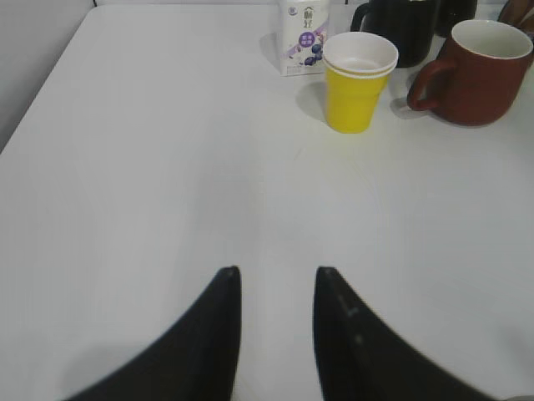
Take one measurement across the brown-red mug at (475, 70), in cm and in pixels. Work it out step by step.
Physical span ≈ 8.6 cm
Endpoints: (441, 50), (515, 95)
Span in pixels = sqrt((515 - 441)^2 + (95 - 50)^2) = 87 px
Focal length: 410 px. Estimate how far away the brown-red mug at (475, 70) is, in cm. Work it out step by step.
Depth = focal length * physical span / span in pixels = 410 * 8.6 / 87 = 40.5 cm
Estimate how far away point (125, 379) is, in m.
0.067
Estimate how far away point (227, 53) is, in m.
0.548
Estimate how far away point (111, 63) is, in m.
0.530
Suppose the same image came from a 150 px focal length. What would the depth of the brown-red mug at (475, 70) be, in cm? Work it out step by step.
Depth = focal length * physical span / span in pixels = 150 * 8.6 / 87 = 14.8 cm
